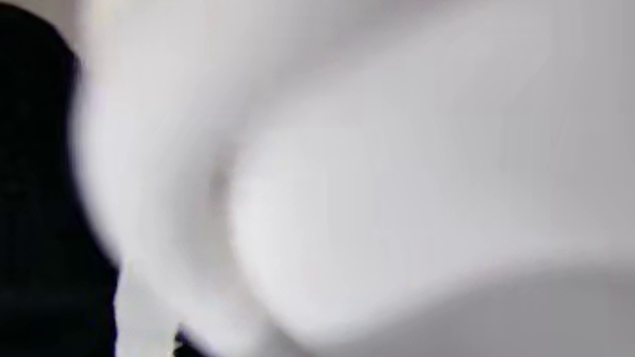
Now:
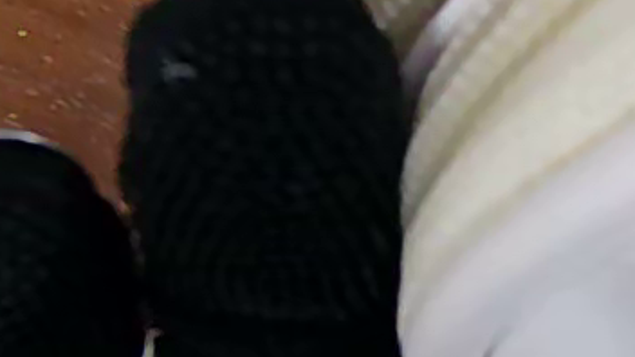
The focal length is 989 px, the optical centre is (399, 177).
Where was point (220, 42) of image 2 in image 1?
moved
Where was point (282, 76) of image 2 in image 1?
moved
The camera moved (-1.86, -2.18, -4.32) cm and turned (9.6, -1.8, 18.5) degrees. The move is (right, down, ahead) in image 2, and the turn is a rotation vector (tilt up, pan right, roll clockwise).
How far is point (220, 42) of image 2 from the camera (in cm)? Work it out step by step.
Same point in image 1: it moved, so can't triangulate
Depth ≈ 7.0 cm
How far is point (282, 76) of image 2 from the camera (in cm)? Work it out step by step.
Same point in image 1: it moved, so can't triangulate
Depth ≈ 7.0 cm
